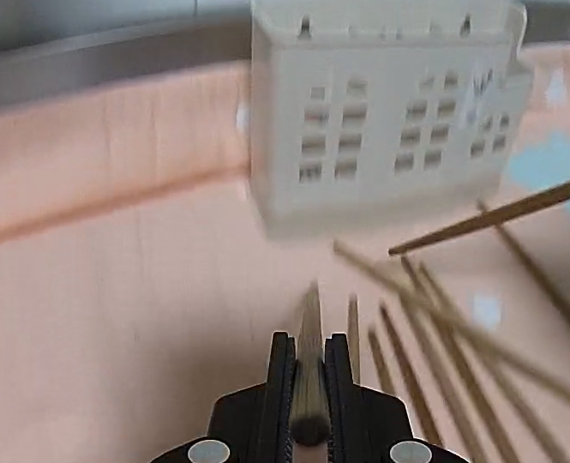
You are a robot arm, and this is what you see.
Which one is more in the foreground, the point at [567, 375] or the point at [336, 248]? The point at [567, 375]
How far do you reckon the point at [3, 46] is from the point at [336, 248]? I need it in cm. 27.0 centimetres
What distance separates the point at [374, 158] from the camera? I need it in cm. 31.9 centimetres
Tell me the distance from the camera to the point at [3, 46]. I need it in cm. 31.3 centimetres
